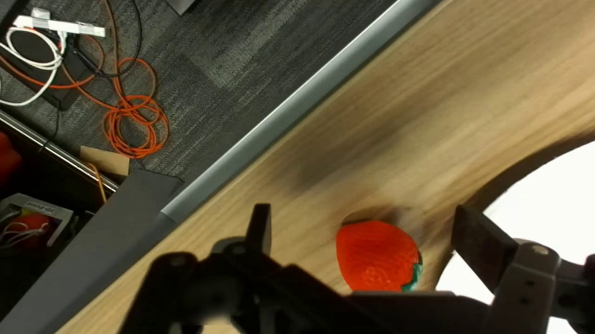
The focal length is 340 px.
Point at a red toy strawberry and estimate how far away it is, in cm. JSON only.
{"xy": [376, 255], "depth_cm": 18.2}
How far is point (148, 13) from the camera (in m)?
1.112
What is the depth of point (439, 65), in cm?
17.2
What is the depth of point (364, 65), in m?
0.174
